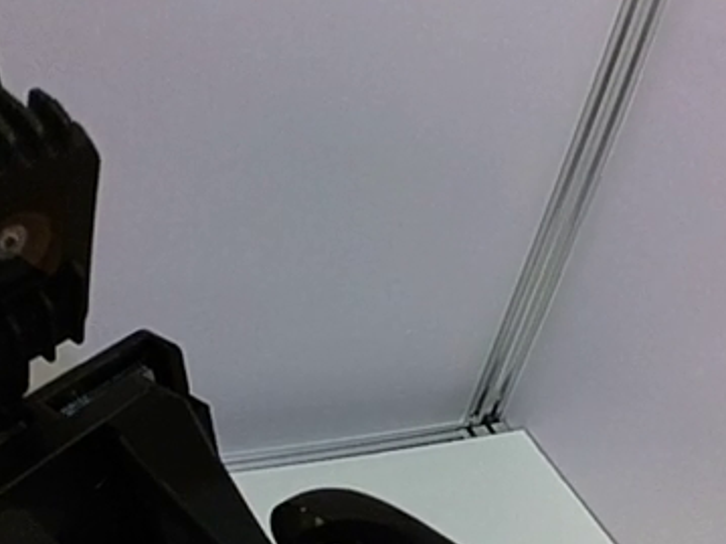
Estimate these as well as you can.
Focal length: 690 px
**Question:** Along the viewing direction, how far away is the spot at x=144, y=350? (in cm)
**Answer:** Depth: 17.8 cm.

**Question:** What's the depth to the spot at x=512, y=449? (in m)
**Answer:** It's about 0.786 m away.

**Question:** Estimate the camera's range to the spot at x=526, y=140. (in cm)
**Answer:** Roughly 66.8 cm from the viewpoint.

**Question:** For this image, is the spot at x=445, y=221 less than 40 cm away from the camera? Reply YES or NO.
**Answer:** NO

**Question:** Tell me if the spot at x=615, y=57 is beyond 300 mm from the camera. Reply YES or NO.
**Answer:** YES

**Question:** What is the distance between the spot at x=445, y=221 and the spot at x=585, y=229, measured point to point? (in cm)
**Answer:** 16.1 cm

